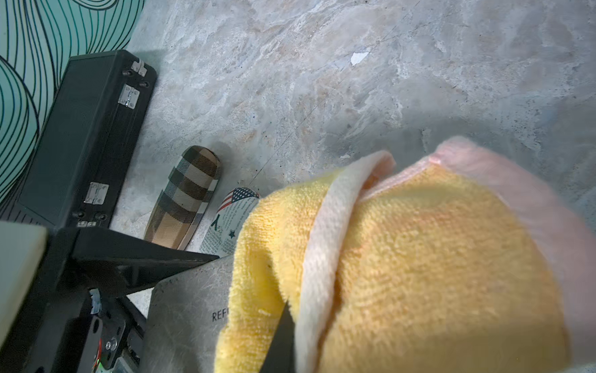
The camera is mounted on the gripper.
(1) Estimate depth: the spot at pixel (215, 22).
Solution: 16in
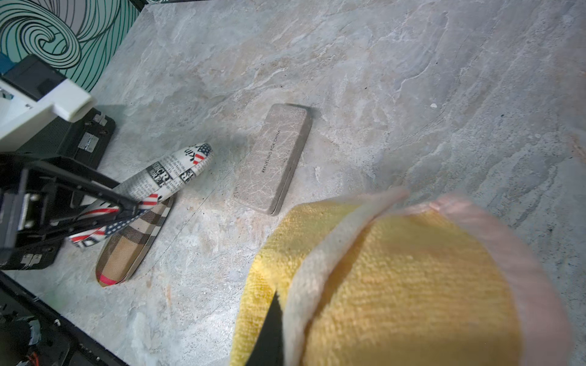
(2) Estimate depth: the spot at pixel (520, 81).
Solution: 12in
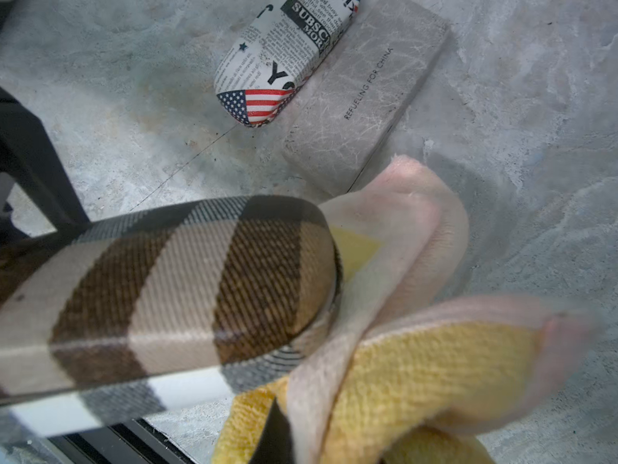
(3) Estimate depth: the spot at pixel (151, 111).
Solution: 11in
